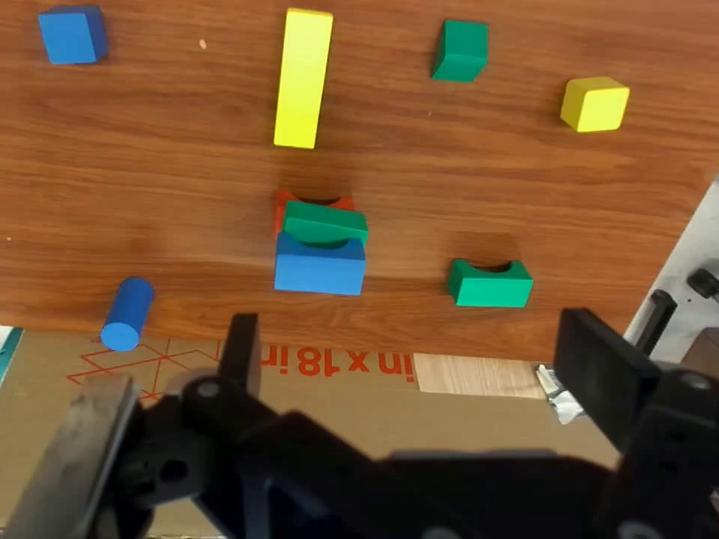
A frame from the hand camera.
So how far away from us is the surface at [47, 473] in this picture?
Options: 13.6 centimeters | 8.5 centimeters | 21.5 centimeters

8.5 centimeters

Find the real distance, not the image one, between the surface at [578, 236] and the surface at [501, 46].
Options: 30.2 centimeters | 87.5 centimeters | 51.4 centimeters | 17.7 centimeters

17.7 centimeters

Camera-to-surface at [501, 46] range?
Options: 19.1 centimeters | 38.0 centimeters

38.0 centimeters

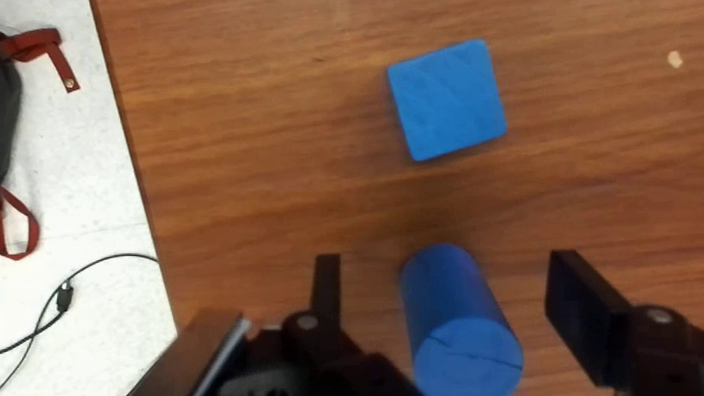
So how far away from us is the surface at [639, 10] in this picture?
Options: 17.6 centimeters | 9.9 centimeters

17.6 centimeters

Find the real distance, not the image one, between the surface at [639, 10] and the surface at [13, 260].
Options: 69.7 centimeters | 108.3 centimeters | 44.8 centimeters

108.3 centimeters

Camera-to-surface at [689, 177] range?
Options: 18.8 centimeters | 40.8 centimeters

18.8 centimeters

